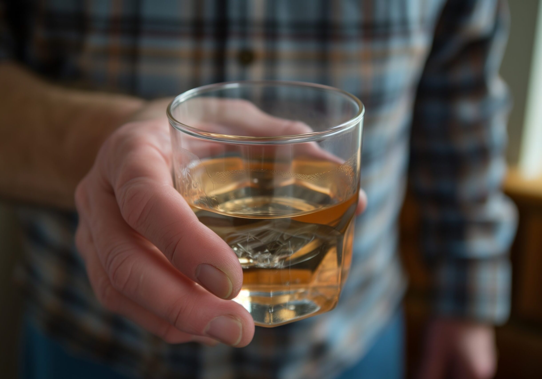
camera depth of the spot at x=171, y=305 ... 294 mm
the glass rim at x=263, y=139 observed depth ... 283 mm
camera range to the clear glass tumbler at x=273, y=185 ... 302 mm
